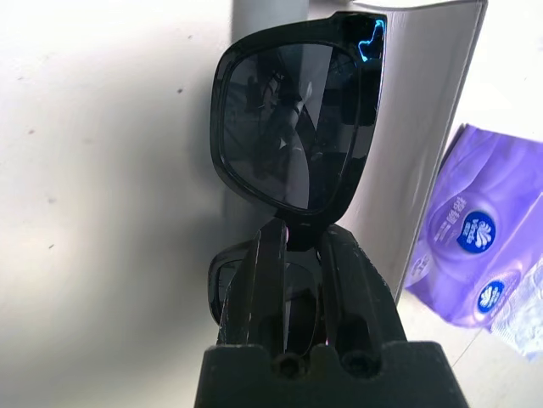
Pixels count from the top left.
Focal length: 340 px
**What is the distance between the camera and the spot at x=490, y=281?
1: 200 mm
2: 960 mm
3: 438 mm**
1

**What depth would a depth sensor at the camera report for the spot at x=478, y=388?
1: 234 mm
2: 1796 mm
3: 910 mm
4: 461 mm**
4

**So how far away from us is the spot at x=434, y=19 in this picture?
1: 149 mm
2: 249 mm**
1

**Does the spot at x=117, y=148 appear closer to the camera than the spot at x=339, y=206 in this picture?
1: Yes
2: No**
2

